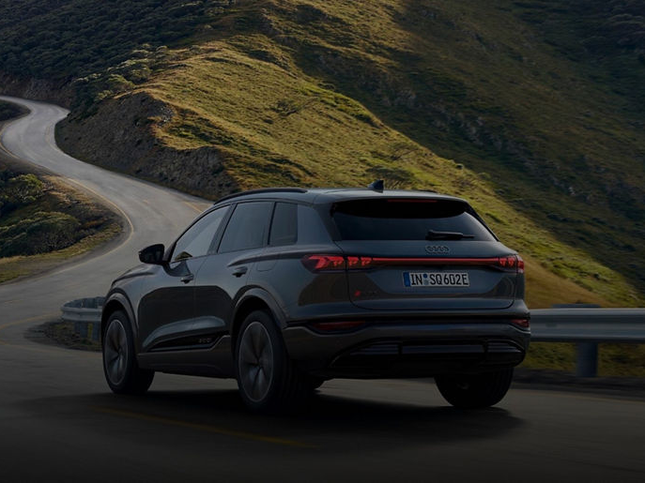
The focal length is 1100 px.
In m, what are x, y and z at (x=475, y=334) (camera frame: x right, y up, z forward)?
(1.09, -0.66, 7.88)

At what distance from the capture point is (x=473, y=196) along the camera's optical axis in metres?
54.9

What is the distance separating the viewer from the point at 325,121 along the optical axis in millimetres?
66875

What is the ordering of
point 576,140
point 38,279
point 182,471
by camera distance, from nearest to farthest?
1. point 182,471
2. point 38,279
3. point 576,140

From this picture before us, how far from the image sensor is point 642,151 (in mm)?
67579

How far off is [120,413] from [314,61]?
71.0 meters

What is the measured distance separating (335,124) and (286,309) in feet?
195

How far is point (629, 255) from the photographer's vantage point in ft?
165

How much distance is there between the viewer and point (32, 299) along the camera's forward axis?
1209 inches

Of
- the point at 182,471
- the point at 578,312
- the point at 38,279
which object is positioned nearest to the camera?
the point at 182,471

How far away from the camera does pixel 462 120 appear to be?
70.4m

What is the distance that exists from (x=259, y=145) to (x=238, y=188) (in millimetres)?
7220

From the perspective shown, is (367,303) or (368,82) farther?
(368,82)

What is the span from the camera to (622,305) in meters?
37.2

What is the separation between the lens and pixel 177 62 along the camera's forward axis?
7437 centimetres

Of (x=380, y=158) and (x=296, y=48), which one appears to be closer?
(x=380, y=158)

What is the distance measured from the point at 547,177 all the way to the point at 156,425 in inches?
2194

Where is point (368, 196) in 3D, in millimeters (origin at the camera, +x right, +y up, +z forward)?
(340, 333, 8149)

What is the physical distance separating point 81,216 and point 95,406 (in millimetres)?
41440

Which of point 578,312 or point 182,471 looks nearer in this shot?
point 182,471

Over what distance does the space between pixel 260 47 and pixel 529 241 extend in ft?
120

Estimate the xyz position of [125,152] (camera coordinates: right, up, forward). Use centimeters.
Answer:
(-1129, 511, 6318)

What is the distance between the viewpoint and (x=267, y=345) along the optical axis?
26.5 feet
